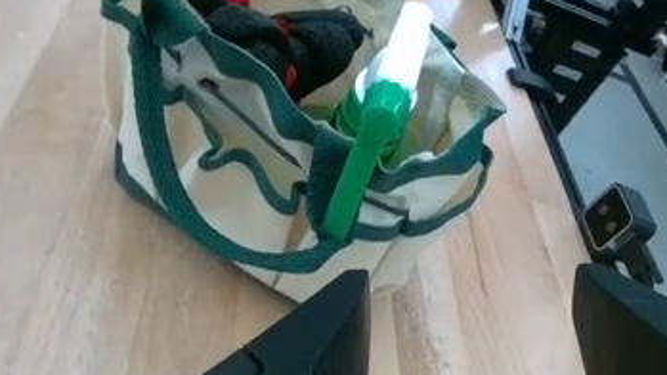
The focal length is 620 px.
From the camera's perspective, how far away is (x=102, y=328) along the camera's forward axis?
311mm

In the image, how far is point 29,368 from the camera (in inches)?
11.35

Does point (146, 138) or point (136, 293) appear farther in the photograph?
point (136, 293)

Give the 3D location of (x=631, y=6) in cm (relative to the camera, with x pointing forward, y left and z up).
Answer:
(84.7, -43.3, 26.3)

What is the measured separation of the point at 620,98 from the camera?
2.98 m

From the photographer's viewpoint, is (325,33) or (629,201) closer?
(325,33)

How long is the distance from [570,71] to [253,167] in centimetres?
73.4

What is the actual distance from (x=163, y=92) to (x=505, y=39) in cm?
53.4

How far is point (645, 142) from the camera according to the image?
2752 millimetres

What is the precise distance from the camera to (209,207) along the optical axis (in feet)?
0.95

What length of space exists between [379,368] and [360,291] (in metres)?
0.27

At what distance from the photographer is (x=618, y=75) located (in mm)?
3163

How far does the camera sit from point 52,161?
36.9 centimetres

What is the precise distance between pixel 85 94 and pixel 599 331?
1.270 feet

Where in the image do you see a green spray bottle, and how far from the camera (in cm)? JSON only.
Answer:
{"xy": [365, 117], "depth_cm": 20.7}

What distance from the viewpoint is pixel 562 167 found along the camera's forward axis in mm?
561

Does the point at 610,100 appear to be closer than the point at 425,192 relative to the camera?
No

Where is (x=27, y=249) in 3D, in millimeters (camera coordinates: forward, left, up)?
(327, 150, -31)
